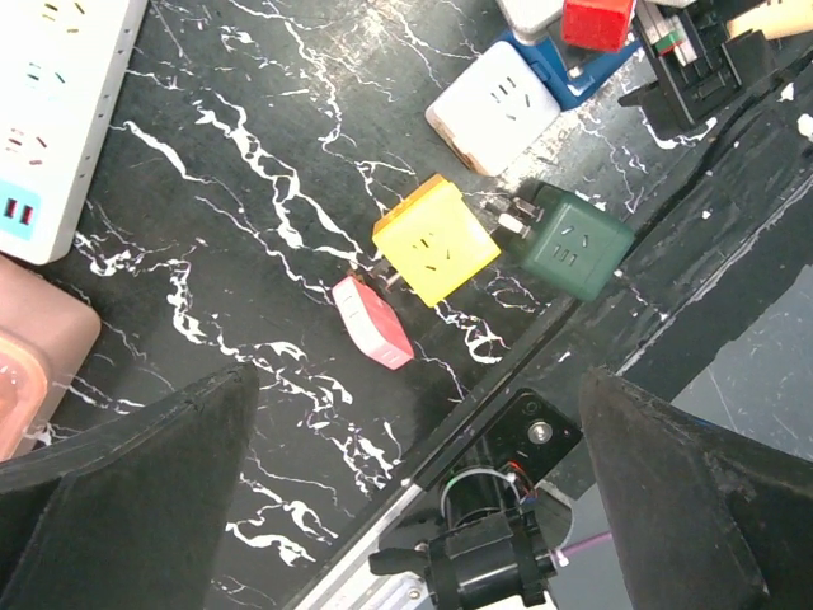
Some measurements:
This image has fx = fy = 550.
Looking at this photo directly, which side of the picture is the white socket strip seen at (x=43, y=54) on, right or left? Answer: Left
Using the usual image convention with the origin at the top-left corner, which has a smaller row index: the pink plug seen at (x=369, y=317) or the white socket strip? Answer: The white socket strip
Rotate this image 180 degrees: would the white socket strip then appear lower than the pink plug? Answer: Yes
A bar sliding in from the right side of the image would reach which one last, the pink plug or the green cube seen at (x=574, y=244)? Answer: The pink plug
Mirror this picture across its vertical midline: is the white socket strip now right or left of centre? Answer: Right
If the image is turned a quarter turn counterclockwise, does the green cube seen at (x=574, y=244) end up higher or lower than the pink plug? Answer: Higher
